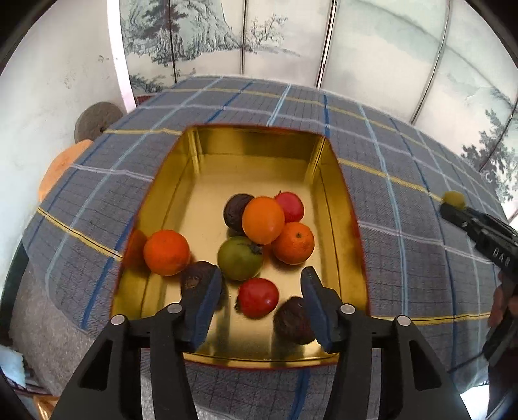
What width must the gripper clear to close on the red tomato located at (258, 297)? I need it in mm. 31 mm
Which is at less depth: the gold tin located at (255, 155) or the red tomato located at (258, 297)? the red tomato
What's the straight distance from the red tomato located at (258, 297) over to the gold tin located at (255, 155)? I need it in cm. 18.4 cm
